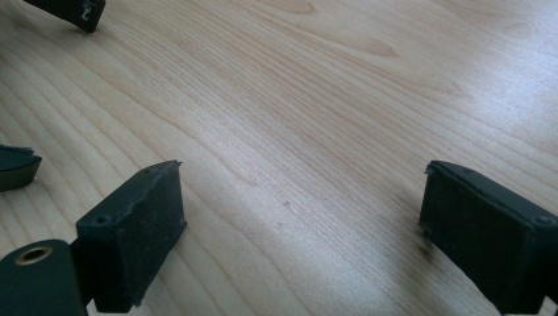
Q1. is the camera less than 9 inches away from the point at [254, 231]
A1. yep

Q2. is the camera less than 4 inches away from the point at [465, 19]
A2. nope

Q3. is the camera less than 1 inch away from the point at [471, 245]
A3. nope

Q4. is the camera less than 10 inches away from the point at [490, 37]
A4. yep

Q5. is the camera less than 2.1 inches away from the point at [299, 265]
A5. nope

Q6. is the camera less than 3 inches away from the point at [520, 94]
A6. nope

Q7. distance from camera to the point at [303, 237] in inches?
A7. 3.8 inches

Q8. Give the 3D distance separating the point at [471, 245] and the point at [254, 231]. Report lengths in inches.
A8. 2.5 inches

